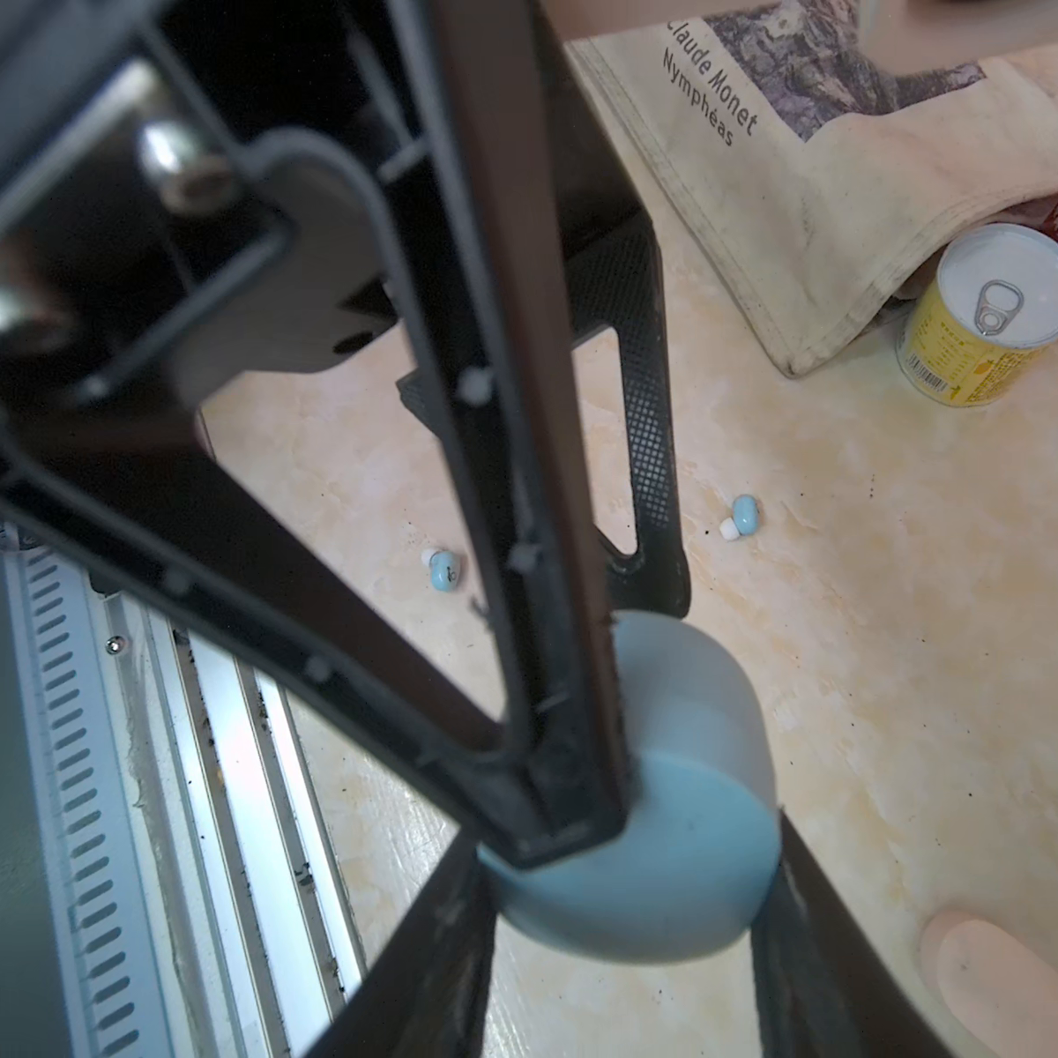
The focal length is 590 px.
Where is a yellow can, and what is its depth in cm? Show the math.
Position in the image: (1009, 280)
Edge pixels: (940, 266), (1031, 360)
Size in pixels = √((1031 - 940)² + (360 - 266)²) = 131 px
Real size ≈ 6.7 cm
Distance = focal length × real size / size in pixels = 590 × 6.7 / 131 = 30.2 cm
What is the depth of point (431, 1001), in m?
0.067
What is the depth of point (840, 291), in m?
0.355
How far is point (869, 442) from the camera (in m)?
0.360
